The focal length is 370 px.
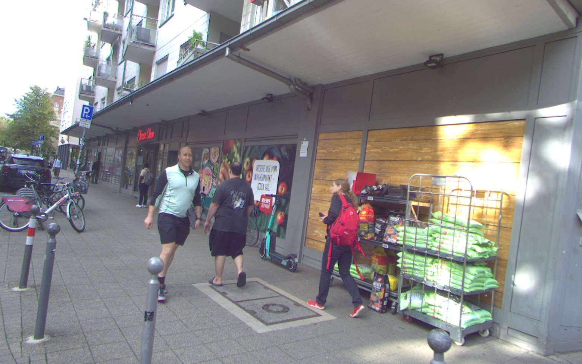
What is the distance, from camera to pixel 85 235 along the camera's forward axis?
7.61 m

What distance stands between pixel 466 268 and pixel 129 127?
1854cm

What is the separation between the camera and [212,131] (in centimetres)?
1110

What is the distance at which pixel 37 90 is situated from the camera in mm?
59484

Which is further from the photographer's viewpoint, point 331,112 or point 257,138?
point 257,138

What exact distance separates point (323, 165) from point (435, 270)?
3.23 m

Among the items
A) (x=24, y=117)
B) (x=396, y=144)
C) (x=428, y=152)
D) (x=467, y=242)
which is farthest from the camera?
(x=24, y=117)

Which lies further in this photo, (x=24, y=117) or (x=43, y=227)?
(x=24, y=117)

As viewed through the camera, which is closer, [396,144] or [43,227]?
[396,144]

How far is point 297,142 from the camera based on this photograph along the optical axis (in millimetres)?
7608

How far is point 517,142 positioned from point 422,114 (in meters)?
1.37

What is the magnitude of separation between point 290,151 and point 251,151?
168 centimetres

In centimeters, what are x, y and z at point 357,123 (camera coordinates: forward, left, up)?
(639, -113, 97)

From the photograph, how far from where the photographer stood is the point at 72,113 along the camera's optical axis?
43.8 meters

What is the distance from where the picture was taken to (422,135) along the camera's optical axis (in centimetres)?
540

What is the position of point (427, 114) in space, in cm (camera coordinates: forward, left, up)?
(534, -195, 93)

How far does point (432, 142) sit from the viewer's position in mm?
5256

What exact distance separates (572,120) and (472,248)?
1.66 metres

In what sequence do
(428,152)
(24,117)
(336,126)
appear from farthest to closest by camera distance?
(24,117) → (336,126) → (428,152)

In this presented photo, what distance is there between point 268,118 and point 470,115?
480 cm

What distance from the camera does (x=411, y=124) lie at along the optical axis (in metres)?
5.53

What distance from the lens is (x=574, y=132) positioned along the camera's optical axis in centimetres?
395

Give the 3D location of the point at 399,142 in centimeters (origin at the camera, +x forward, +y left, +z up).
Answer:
(568, -166, 58)
